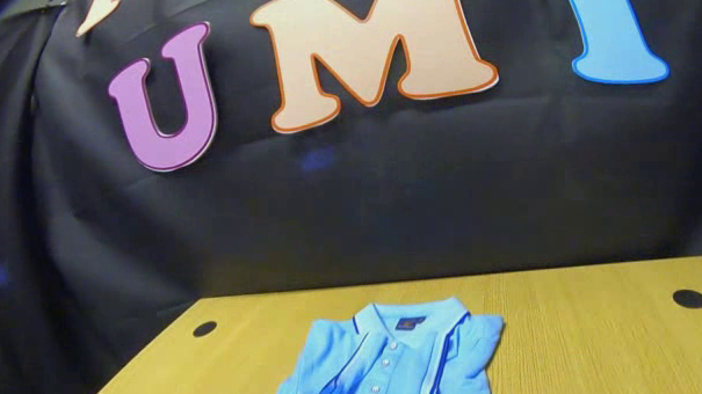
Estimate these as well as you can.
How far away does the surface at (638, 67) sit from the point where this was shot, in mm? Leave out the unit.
429

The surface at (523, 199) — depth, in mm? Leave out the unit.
533

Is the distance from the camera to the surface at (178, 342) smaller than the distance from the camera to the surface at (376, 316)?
no

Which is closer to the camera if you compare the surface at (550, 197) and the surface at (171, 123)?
surface at (550, 197)

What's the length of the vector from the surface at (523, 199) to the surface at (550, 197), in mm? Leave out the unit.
44

